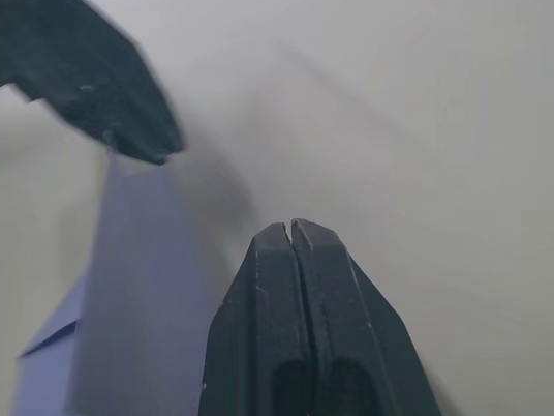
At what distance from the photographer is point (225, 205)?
0.589ft

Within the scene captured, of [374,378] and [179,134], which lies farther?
[179,134]

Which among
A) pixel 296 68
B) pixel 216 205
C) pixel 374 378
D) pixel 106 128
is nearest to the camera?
pixel 374 378

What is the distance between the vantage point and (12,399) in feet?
0.437

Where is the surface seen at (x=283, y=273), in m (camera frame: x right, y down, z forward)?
(0.001, 0.011, 0.071)

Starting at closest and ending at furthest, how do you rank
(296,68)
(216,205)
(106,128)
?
1. (106,128)
2. (216,205)
3. (296,68)

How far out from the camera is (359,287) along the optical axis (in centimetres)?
7.0

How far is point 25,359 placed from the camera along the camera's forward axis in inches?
5.64

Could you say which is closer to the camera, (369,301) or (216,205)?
(369,301)

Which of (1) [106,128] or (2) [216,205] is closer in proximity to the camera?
(1) [106,128]

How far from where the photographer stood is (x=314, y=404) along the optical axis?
62mm

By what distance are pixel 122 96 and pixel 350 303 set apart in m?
0.089

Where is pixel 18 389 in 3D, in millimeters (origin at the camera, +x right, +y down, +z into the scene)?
(-89, 62, 135)

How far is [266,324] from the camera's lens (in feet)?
0.205

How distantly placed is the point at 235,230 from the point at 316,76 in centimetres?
11.6

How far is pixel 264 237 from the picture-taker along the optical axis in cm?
8.1

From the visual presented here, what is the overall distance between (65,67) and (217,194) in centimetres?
8.6

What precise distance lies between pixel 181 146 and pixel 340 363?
8.0 centimetres

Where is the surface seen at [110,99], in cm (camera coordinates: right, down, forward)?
(-4.9, -3.2, 11.5)

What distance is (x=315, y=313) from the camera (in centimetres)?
6.5

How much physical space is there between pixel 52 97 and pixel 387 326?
0.112 m

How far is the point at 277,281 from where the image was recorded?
69mm
